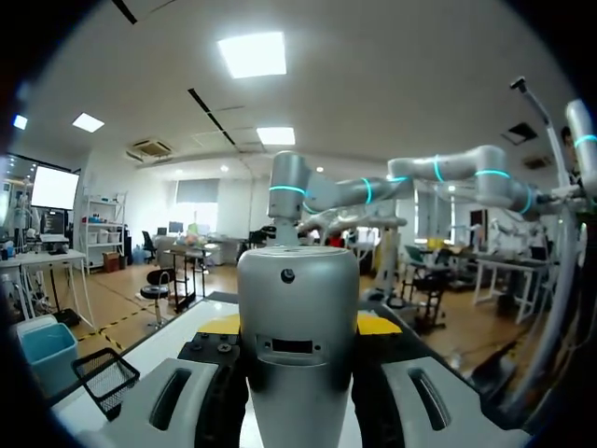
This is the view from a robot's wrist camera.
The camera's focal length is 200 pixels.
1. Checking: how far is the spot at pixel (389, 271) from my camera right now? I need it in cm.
roughly 209.9 centimeters
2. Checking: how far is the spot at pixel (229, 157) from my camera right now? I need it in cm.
roughly 378.1 centimeters
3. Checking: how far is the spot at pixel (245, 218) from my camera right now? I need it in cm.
roughly 477.9 centimeters
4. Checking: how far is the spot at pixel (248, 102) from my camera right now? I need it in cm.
roughly 208.9 centimeters
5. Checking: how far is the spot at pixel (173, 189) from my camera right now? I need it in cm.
roughly 491.6 centimeters
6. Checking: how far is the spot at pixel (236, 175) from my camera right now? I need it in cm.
roughly 479.3 centimeters
